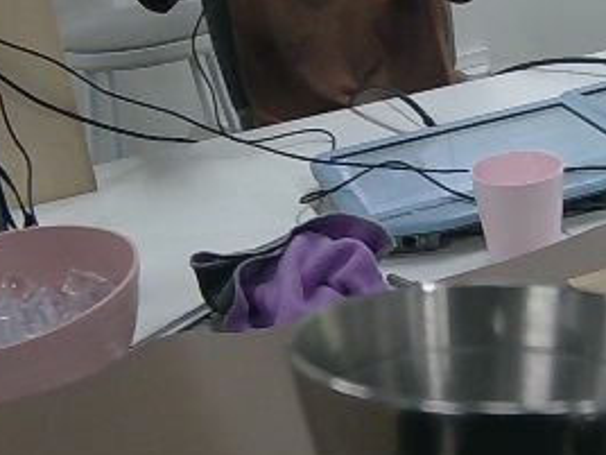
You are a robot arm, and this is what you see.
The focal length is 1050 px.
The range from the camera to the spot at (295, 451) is 499 mm.
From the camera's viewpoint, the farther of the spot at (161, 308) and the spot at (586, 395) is the spot at (161, 308).
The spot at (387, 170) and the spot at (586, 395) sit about 834 mm from each other.
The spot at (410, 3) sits 1587 mm from the camera.
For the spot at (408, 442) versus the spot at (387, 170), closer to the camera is the spot at (408, 442).
